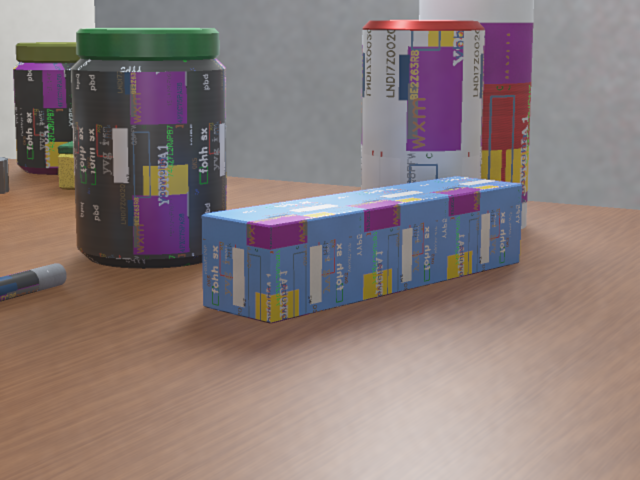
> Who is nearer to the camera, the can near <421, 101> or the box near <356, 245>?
box
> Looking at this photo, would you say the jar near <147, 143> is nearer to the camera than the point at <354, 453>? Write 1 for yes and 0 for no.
0
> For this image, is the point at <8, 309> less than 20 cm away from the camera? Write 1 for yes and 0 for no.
0
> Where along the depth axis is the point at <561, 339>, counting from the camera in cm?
48.2
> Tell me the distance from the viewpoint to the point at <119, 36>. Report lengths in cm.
59.1
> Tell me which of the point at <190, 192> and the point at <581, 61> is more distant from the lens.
point at <581, 61>
